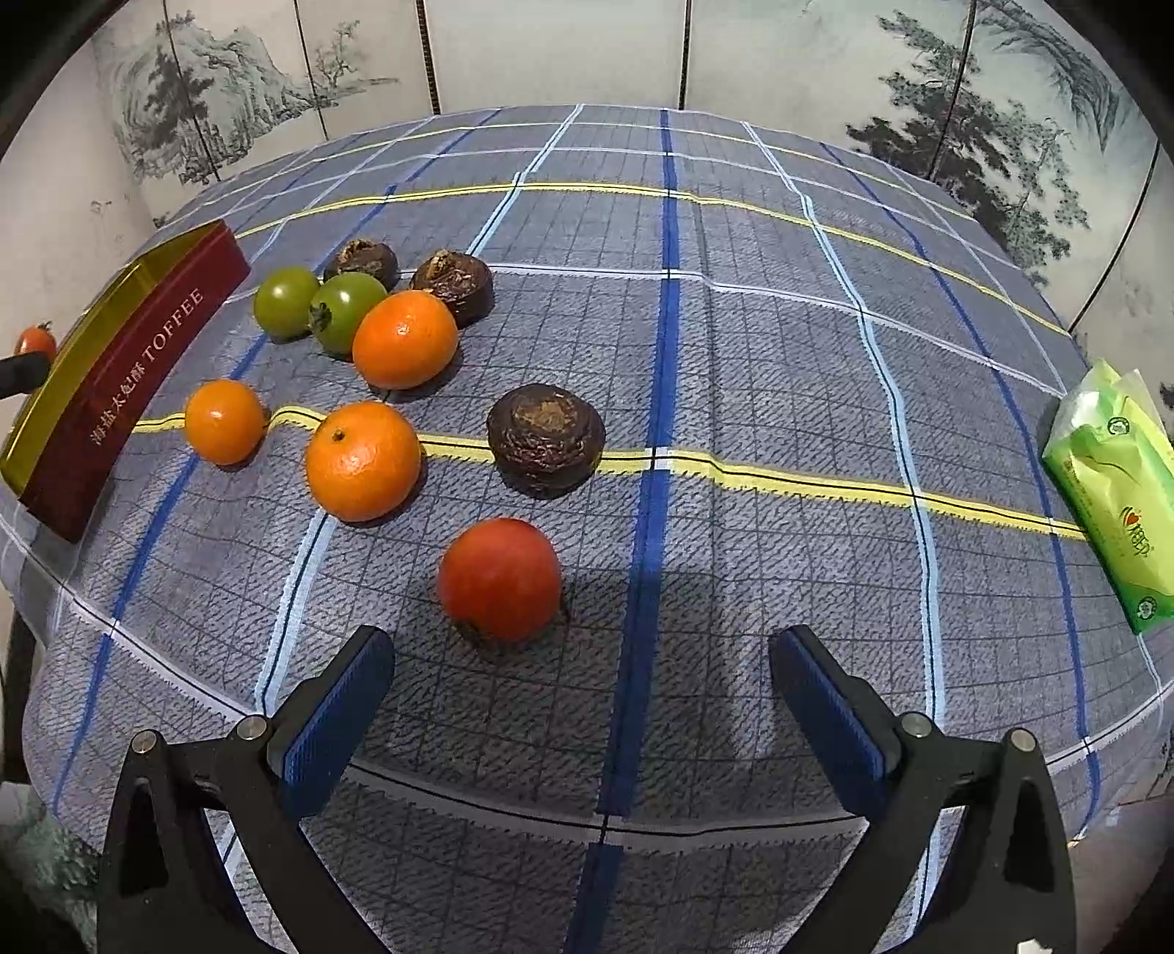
What's the small red tomato at [499, 581]'s width?
A) 13 centimeters B) 3 centimeters C) 27 centimeters D) 6 centimeters
=> B
